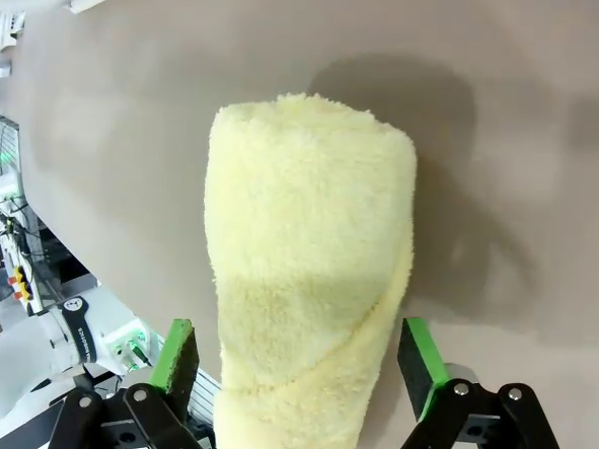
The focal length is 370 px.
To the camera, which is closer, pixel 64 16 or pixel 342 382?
pixel 342 382

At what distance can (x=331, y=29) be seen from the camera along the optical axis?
6.03 inches

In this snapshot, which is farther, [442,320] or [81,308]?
[81,308]

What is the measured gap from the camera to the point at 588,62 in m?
0.095

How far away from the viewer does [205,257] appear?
0.248m

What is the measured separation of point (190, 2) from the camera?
201 mm

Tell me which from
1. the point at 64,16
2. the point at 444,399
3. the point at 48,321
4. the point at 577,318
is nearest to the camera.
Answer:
the point at 444,399

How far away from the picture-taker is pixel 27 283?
1332mm

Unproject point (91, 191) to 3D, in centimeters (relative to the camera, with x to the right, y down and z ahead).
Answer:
(-22.0, -3.6, 34.5)

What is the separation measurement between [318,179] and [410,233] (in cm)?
4.0

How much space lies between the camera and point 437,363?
0.101 meters

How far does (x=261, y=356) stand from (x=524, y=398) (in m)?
0.087

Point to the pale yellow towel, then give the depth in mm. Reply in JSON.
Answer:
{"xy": [308, 272], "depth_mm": 112}

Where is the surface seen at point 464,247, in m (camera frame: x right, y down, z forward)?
(0.069, 0.010, 0.143)

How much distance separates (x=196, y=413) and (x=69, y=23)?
68.1 centimetres

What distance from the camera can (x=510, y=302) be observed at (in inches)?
5.33

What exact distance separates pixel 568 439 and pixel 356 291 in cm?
14.6

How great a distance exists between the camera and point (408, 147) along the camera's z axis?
0.367 ft
